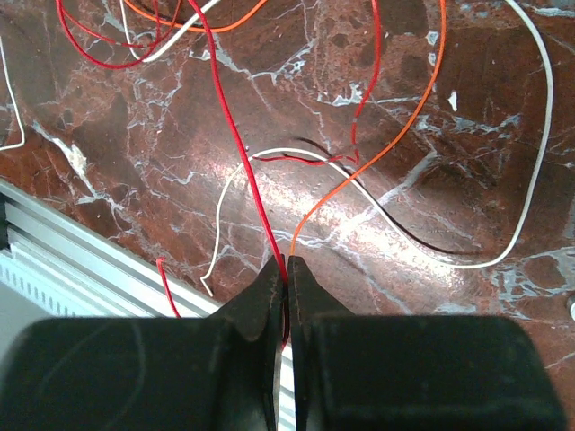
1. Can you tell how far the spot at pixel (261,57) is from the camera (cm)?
20.1 cm.
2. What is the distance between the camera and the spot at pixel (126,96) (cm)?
Estimated at 24.7 cm.
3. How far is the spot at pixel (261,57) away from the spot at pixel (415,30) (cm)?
They're about 8.3 cm apart.
